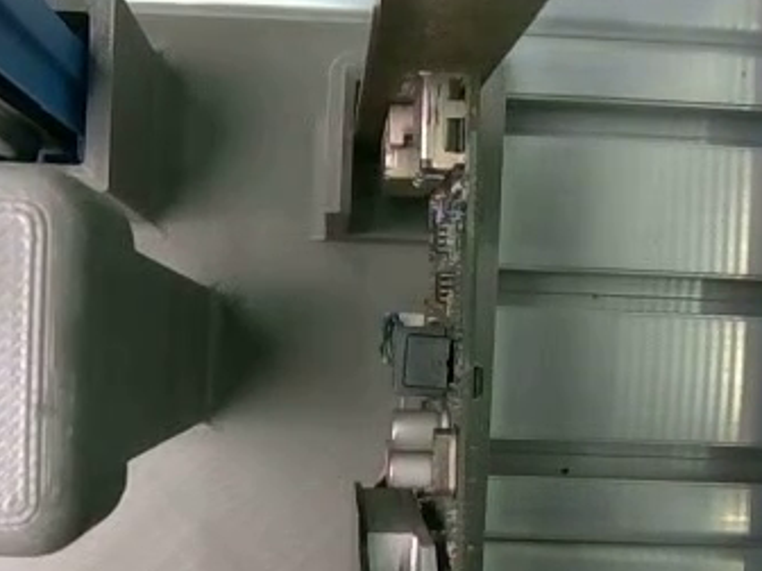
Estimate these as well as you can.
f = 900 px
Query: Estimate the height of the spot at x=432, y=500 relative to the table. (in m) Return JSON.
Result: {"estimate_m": 0.064}
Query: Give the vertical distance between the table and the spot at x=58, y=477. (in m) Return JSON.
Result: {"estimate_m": 0.140}
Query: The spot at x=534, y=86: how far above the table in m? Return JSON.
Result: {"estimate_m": 0.000}
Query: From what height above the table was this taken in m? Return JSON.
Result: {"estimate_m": 0.204}
